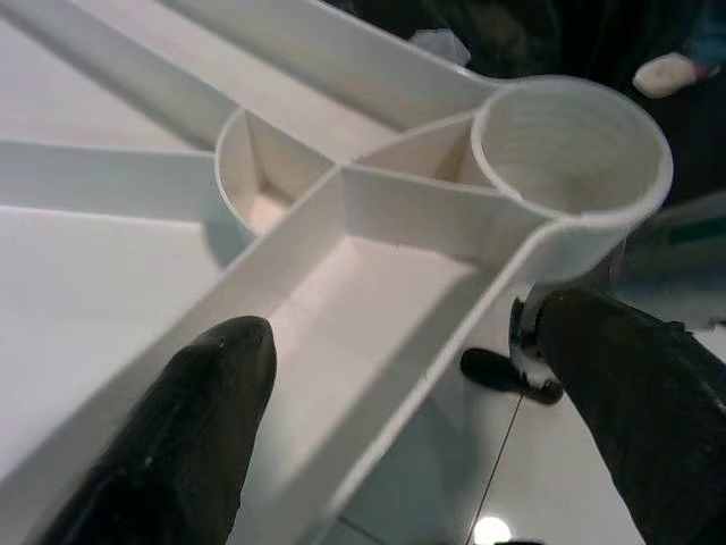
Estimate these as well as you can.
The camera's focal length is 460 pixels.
What's the depth of the point at (251, 281) in this frame?
Options: 135 mm | 83 mm | 51 mm | 32 mm
Answer: 135 mm
The point at (364, 343): less than 60 mm from camera?
Options: Yes | No
Answer: No
Straight-line distance, the point at (364, 343) to the point at (437, 60)?
Options: 26 mm | 216 mm | 106 mm | 52 mm
Answer: 106 mm
what is distance of the point at (484, 265) to the camera
Options: 153 mm | 39 mm | 20 mm | 77 mm
Answer: 153 mm
